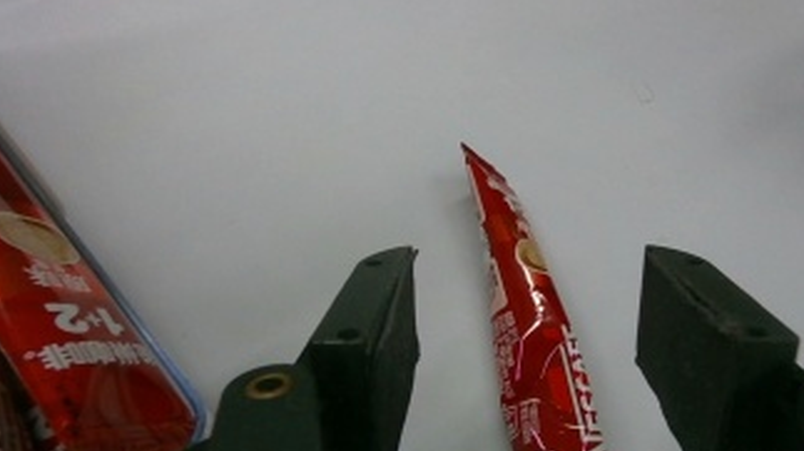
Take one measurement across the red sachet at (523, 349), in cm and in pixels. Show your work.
Real size ≈ 2.2 cm
Endpoints: (497, 356), (572, 338)
Apparent size = √((572 - 497)² + (356 - 338)²) = 77 px
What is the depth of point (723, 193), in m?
0.21
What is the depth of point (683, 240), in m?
0.19
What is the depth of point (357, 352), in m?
0.07
